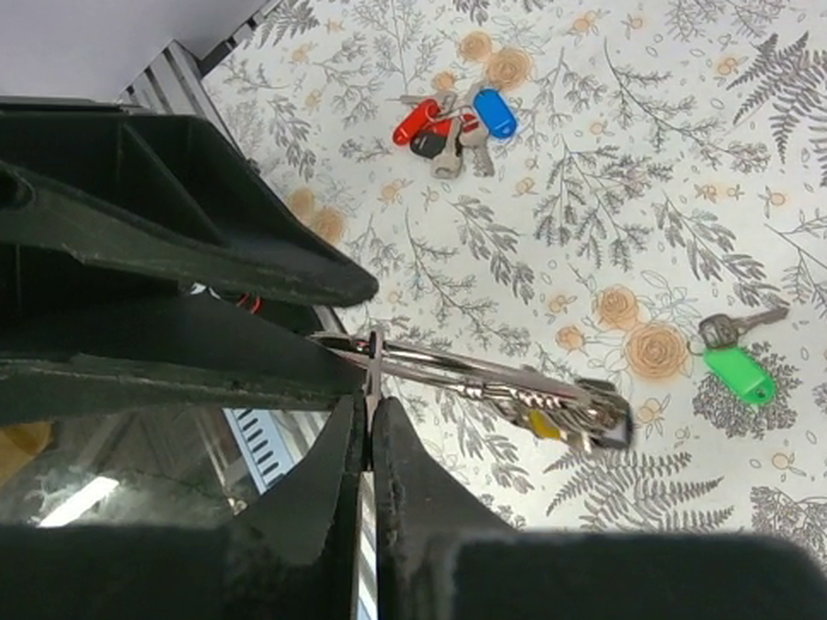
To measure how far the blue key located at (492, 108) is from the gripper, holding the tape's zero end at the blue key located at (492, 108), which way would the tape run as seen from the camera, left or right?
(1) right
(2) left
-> 2
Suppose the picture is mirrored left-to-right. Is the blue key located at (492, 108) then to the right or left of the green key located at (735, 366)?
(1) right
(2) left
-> 1
